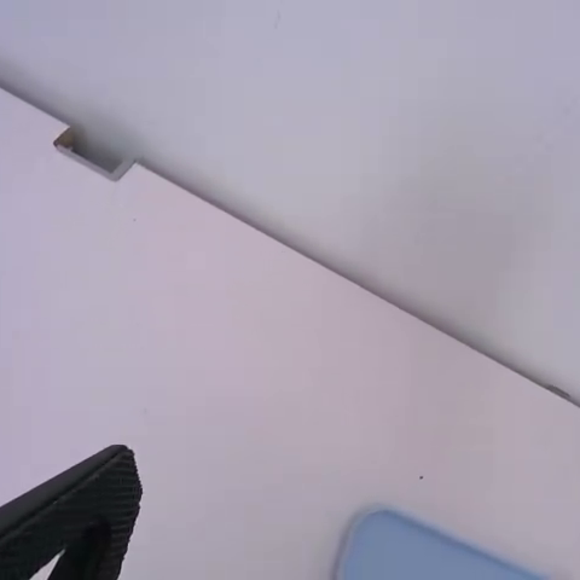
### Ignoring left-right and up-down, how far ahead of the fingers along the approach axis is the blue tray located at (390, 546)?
19.3 cm.

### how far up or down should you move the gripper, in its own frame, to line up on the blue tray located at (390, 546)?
Down by 28.9 cm.

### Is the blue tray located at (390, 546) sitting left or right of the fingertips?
Right.

